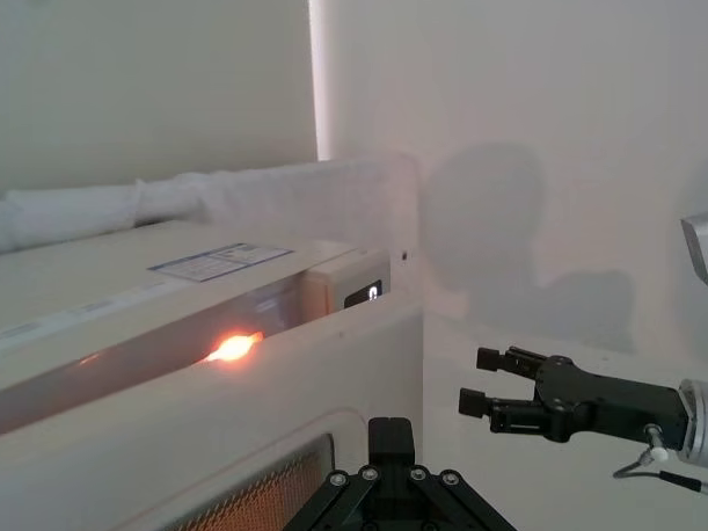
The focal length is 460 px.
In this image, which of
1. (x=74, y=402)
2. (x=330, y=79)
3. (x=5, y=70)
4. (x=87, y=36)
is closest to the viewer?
(x=74, y=402)

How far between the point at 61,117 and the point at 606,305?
921 mm

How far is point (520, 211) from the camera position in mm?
892

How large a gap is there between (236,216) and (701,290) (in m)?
0.787

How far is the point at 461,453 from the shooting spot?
0.542 m

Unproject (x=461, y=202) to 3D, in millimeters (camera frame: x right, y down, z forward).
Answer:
(222, -130, 942)

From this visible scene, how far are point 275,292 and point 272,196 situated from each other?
15.36 inches

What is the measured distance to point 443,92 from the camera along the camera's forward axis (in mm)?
900

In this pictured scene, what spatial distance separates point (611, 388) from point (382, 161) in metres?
0.659

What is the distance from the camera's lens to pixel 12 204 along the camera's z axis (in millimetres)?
413

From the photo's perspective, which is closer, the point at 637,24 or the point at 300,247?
the point at 300,247

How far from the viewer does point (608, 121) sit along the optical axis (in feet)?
2.559

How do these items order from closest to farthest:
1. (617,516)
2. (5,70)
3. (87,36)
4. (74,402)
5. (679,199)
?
(74,402)
(5,70)
(87,36)
(617,516)
(679,199)

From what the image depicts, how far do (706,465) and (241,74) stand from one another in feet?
2.625

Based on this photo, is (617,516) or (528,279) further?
(528,279)

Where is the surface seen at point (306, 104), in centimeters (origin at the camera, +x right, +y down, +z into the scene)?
(-9.9, -33.4, 95.9)

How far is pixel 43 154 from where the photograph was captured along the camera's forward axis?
527 millimetres

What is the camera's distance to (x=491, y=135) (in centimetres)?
87.9

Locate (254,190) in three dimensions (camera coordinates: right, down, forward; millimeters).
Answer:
(-138, -103, 640)

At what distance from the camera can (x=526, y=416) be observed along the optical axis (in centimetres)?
31.0

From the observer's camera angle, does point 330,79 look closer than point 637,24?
No

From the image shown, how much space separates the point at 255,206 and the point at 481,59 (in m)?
0.527

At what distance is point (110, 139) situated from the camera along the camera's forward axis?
1.961 ft
